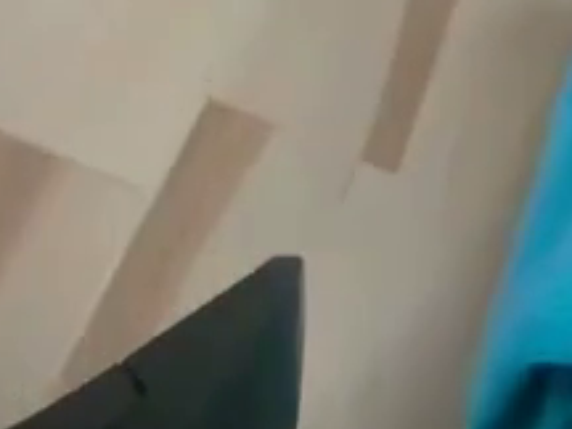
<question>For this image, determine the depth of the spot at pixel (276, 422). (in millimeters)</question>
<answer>93 millimeters</answer>
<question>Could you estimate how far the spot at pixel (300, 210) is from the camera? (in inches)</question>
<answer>7.1 inches</answer>
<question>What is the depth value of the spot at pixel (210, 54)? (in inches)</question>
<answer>7.8 inches</answer>
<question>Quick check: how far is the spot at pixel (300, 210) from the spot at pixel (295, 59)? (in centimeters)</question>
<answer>4.0 centimeters</answer>
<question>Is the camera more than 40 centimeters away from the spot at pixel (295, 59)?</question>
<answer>no</answer>
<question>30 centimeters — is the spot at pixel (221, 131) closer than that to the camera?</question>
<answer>yes</answer>
